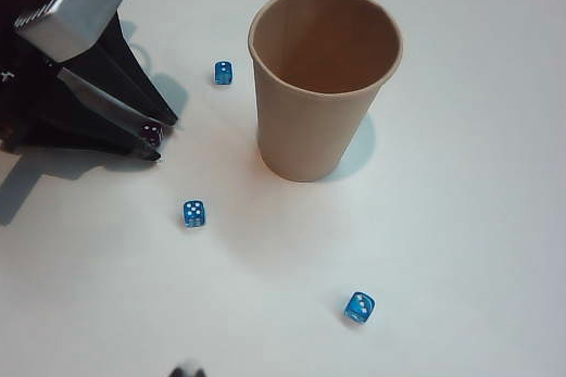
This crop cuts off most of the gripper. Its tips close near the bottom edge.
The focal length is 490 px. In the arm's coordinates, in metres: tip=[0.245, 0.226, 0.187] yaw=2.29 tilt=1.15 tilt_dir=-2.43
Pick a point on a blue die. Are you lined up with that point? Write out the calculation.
Blue die: pixel (360, 309)
Going straight down, the gripper lands: below the picture
Gap right in the picture ≈ 0.076 m
Gap up in the picture ≈ 0.065 m
Picture right, in the arm's axes = (cos(yaw), sin(yaw)) = (cos(2.29), sin(2.29)) = (-0.659, 0.752)
Picture up, in the arm's axes = (-sin(yaw), cos(yaw)) = (-0.752, -0.659)
Move = gap right × picture right + gap up × picture up = 0.076 × (-0.659, 0.752) + 0.065 × (-0.752, -0.659) = (-0.099, 0.014) m
New position = tip + move = (0.245, 0.226) + (-0.099, 0.014) = (0.146, 0.240) m
Distance to move = √((-0.099)² + 0.014²) = 0.100 m
Lined up (within 0.02 m)? 0.100 ≥ 0.02, so no
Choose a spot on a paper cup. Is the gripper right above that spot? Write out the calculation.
Paper cup: pixel (326, 46)
Going straight down, the gripper lands: below the picture
Gap right in the picture ≈ 0.060 m
Gap up in the picture ≈ 0.200 m
Picture right, in the arm's axes = (cos(yaw), sin(yaw)) = (cos(2.29), sin(2.29)) = (-0.659, 0.752)
Picture up, in the arm's axes = (-sin(yaw), cos(yaw)) = (-0.752, -0.659)
Move = gap right × picture right + gap up × picture up = 0.060 × (-0.659, 0.752) + 0.200 × (-0.752, -0.659) = (-0.190, -0.087) m
New position = tip + move = (0.245, 0.226) + (-0.190, -0.087) = (0.055, 0.139) m
Distance to move = √((-0.190)² + (-0.087)²) = 0.209 m
Lined up (within 0.02 m)? 0.209 ≥ 0.02, so no
